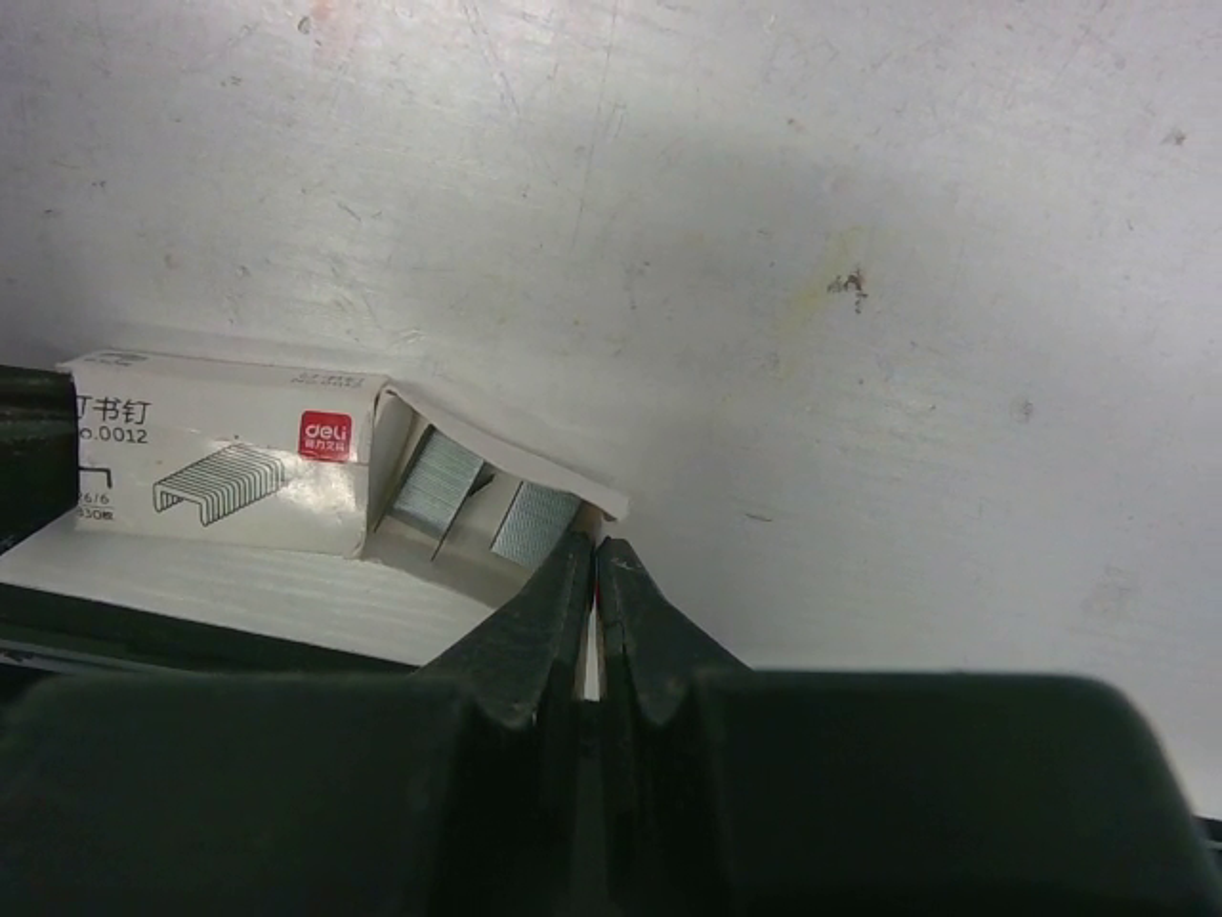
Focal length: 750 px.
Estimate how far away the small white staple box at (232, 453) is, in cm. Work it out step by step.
Actual size ≈ 3.2 cm
Edge pixels: (224, 542), (241, 363)
Apparent size = √((241 − 224)² + (542 − 363)²) = 180 px
Distance = focal length × actual size / apparent size = 750 × 3.2 / 180 = 13.3 cm
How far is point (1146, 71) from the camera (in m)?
0.13
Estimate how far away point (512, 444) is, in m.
0.15
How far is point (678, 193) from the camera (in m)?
0.13
